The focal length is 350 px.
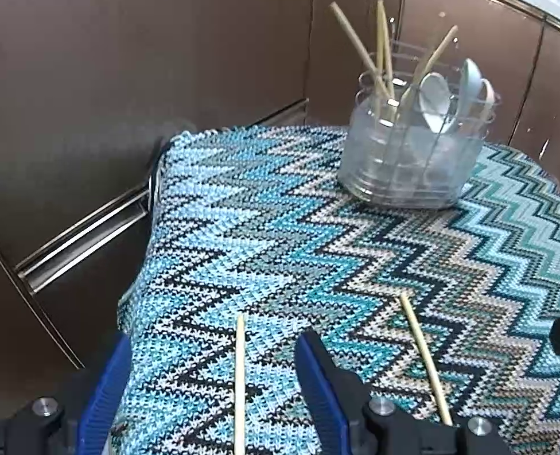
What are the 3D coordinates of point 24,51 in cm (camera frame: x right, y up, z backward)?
(-19.5, 14.8, -20.1)

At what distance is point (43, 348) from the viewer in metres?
0.353

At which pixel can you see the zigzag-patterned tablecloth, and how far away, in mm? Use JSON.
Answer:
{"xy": [477, 261], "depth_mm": 302}

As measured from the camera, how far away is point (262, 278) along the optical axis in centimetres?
26.6

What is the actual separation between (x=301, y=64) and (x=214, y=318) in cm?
49.3

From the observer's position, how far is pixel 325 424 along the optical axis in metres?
0.083

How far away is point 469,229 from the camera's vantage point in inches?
13.18

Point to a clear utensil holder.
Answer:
[411,152]

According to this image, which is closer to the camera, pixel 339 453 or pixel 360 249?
pixel 339 453

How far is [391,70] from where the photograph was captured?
0.968 ft

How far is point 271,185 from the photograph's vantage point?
1.153ft

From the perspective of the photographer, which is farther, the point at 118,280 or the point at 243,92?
the point at 243,92

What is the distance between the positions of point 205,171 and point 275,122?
26.3cm

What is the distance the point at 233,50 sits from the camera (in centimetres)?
41.8

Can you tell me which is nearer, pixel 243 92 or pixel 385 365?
pixel 385 365

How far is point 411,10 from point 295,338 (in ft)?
3.563

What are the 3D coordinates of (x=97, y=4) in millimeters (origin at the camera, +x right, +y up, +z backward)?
(-149, 202, -234)

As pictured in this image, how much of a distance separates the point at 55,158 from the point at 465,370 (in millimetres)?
392

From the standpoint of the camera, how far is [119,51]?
282 millimetres
